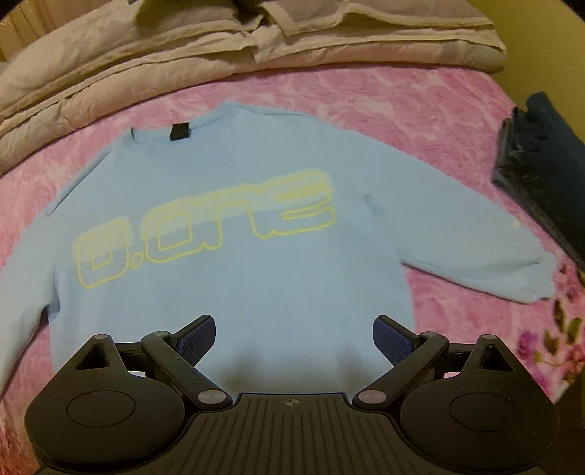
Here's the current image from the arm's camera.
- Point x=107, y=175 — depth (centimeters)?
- about 35.0 centimeters
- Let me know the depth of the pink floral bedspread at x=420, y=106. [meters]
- about 0.427 meters
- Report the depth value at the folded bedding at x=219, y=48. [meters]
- about 0.374 meters
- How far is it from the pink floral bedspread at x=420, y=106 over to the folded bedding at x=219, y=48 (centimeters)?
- about 38.4 centimeters
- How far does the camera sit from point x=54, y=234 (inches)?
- about 12.3 inches
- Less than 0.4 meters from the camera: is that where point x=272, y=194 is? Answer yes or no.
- yes
